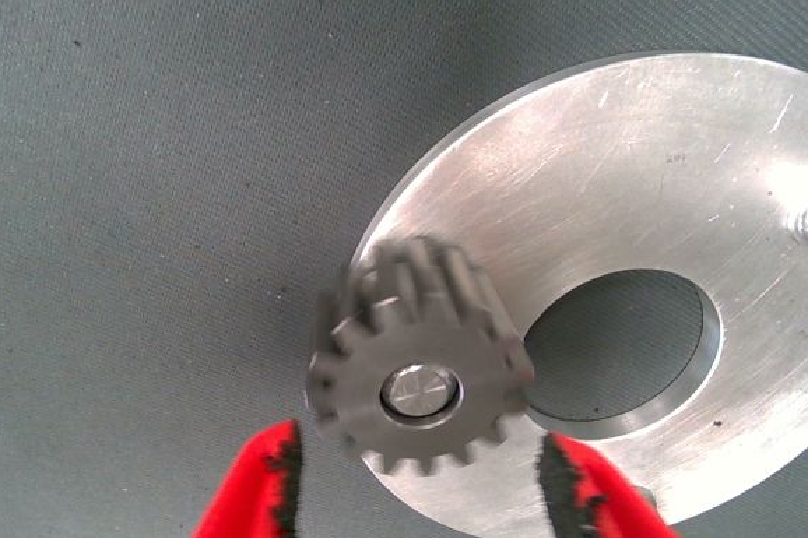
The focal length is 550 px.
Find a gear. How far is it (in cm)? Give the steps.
Position in the image: (420, 364)
Endpoints: (314, 411), (505, 310)
Span in the image = sqrt((505 - 314)**2 + (411 - 310)**2) = 216 px
Real span ~ 3.9 cm
Distance from the camera = focal length * real span / span in the image = 550 * 3.9 / 216 = 9.9 cm
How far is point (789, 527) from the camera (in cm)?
17.6
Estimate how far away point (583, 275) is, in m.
0.120
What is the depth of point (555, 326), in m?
0.133
